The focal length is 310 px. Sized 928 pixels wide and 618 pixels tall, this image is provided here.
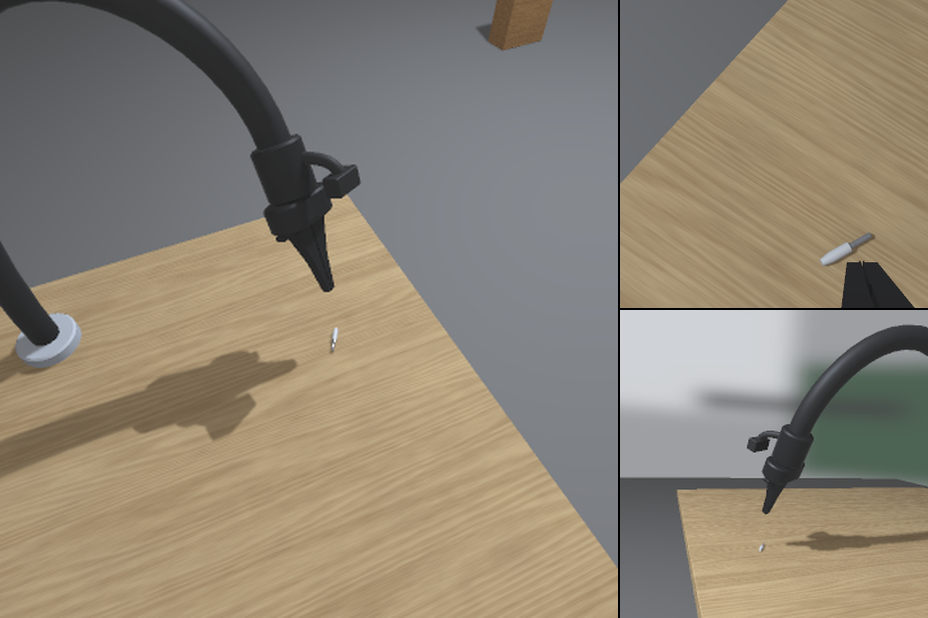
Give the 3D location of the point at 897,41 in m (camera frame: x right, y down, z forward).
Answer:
(0.114, -0.104, 0.277)

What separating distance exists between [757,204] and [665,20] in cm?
97.9

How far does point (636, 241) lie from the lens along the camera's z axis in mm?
216

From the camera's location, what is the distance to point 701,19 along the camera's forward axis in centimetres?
103.7

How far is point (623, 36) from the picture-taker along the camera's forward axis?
3.301 feet

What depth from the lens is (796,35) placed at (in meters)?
0.277

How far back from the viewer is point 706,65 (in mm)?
977

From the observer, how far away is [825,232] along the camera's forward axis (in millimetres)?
218

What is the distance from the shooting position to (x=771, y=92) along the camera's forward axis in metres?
0.256

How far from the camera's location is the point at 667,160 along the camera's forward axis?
0.773 ft

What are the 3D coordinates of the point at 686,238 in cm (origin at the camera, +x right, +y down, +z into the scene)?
(-5.7, 5.7, 21.7)

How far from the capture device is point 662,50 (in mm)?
992

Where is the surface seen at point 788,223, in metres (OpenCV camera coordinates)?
(0.011, 0.049, 0.220)
